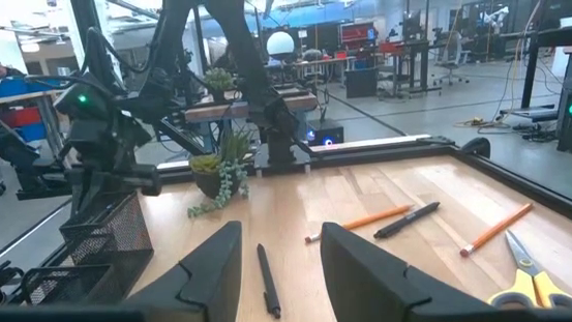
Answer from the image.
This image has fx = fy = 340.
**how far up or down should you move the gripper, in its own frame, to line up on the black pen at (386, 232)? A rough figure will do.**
down by 16 cm

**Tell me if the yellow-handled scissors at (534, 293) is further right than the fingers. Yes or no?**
yes

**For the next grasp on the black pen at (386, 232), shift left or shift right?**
right

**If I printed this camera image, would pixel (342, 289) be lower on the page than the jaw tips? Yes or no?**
yes

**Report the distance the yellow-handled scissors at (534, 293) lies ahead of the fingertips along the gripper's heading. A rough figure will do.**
16 cm

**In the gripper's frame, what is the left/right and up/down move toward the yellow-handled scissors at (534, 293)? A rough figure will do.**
right by 25 cm; down by 15 cm

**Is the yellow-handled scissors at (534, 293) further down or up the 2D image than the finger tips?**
down

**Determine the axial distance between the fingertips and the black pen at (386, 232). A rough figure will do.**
31 cm

